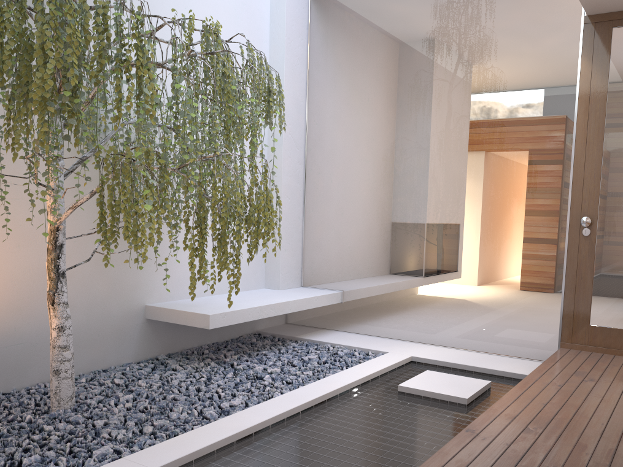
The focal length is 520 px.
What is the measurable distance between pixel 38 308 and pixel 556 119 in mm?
3671

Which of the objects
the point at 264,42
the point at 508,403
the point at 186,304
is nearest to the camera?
the point at 508,403

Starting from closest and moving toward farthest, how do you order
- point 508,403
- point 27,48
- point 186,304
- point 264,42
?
1. point 27,48
2. point 508,403
3. point 186,304
4. point 264,42

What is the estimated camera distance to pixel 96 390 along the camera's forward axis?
3.55m

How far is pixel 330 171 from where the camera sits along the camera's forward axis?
5.03m

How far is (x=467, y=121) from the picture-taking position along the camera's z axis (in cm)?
410

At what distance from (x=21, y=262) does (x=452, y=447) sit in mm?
2892

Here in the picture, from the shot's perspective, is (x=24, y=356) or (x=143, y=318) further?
(x=143, y=318)

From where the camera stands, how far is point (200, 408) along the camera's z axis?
3.15m

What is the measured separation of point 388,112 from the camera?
15.1 ft

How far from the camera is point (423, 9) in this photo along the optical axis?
438 centimetres

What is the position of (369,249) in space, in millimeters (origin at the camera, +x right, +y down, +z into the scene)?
(511, 142, 4740)

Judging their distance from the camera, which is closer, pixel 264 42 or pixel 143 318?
pixel 143 318

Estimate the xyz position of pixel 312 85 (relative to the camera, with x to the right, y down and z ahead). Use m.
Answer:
(0.00, -1.39, 5.16)

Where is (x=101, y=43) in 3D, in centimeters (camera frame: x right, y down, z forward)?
(-76, -70, 226)

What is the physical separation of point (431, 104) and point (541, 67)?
0.97 metres

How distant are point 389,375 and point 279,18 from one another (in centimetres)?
334

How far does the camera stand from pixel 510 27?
12.7 feet

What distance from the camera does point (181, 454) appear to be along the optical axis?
8.21 feet

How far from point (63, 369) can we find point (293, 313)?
2363mm

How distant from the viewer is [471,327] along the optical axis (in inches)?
160

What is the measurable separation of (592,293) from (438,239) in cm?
136

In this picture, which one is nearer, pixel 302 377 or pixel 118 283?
pixel 302 377
